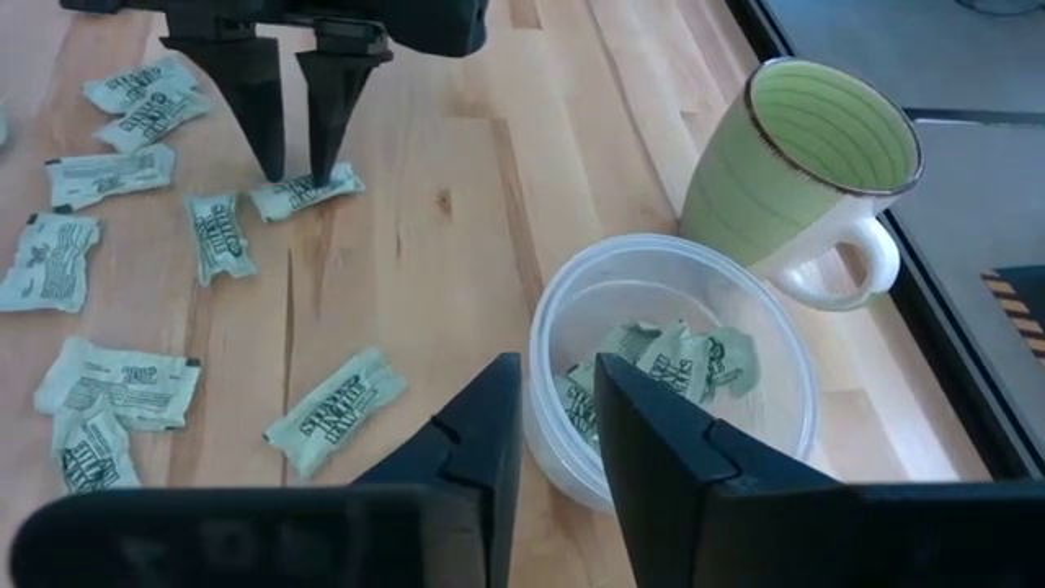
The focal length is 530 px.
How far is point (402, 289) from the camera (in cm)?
27.5
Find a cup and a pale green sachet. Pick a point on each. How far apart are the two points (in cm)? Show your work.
Cup: at (800, 120), depth: about 27.5 cm
Pale green sachet: at (317, 427), depth: about 22.6 cm
Difference in the image plane: about 27.5 cm
Depth difference = 27.5 - 22.6 = 4.9 cm
Straight-line distance = sqrt(difference in the image plane^2 + depth difference^2) = sqrt(27.5^2 + 4.9^2) = 27.9 cm
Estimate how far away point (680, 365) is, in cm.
22.7
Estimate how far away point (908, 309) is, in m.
0.33
